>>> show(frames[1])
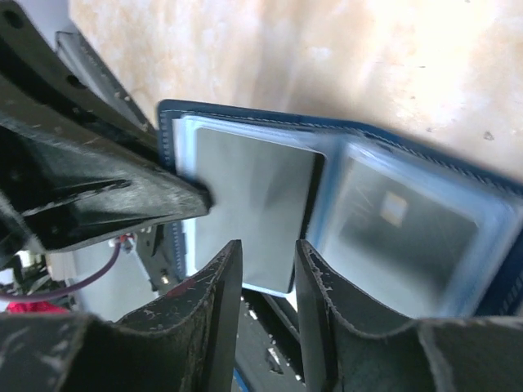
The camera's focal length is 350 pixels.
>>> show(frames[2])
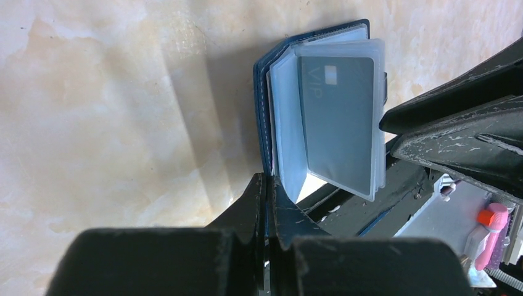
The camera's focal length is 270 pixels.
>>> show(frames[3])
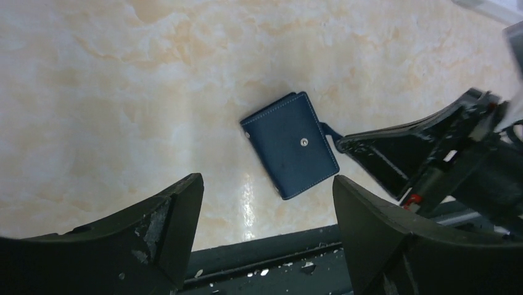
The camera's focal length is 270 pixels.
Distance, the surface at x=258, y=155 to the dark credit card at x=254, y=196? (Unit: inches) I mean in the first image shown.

0.8

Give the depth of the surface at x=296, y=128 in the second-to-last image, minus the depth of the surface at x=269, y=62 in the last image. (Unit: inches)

-5.2

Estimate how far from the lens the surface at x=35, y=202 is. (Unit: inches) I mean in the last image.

8.5

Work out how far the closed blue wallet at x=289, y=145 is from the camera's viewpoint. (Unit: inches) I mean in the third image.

11.6

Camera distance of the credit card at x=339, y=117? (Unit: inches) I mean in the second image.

6.5

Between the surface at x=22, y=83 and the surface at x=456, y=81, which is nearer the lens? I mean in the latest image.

surface at x=22, y=83

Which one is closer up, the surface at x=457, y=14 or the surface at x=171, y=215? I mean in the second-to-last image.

surface at x=171, y=215

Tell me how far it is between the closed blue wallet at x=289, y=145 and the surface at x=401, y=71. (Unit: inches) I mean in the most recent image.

9.8

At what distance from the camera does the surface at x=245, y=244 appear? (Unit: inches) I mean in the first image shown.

6.9

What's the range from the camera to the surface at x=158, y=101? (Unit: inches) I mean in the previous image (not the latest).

5.5

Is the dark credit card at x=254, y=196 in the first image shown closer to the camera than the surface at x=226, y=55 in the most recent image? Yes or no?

Yes

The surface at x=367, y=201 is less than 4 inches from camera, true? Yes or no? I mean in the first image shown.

No

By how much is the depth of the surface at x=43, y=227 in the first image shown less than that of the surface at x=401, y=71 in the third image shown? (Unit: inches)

9.7

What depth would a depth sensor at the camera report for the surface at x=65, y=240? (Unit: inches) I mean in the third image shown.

2.2

